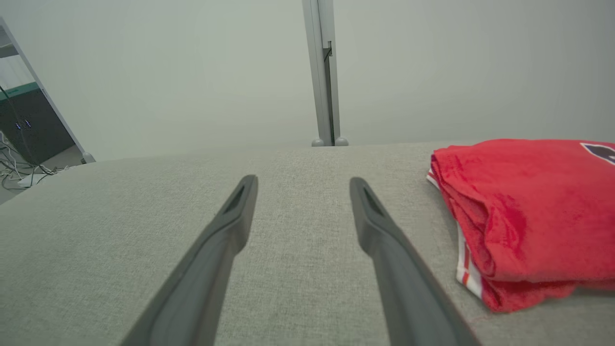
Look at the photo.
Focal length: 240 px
For the log: distance between the surface at column 464, row 133 and the garment at pixel column 529, row 211 (millimetres)? A rough figure will do. Answer in JSON.

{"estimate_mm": 537}

Depth check: is the surface at column 193, row 221 in front of the garment at pixel column 529, row 211 from the camera's point of view? Answer in JSON.

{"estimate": false}

Is the camera closer to the surface at column 464, row 133 than to the surface at column 56, row 232? Answer in JSON.

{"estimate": false}

